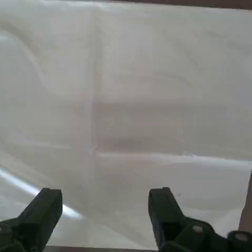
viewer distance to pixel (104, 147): 54.4 cm
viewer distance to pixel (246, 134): 55.0 cm
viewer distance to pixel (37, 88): 50.0 cm
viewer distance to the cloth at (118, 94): 51.1 cm
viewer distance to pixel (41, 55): 48.0 cm
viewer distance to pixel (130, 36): 47.8 cm
